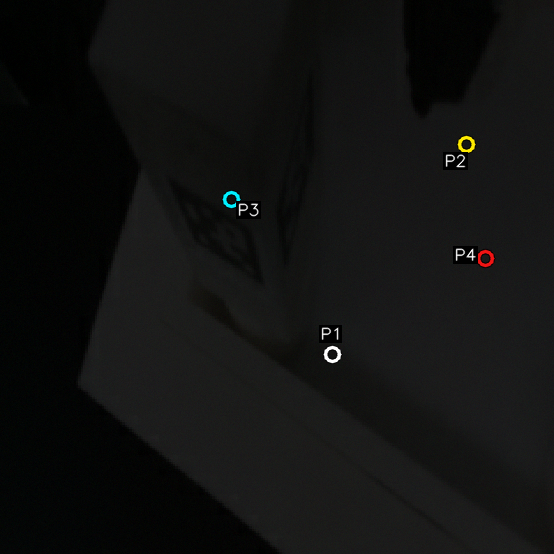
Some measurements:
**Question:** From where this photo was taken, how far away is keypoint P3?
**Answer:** 7.8 cm from the camera.

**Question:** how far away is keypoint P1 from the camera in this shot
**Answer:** Its depth is about 14.6 cm.

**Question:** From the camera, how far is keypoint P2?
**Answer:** Estimated at 15.4 cm.

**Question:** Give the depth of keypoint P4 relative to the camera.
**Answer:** It's about 14.6 cm away.

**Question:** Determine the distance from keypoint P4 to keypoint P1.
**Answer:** About 6.0 cm, straight-line.

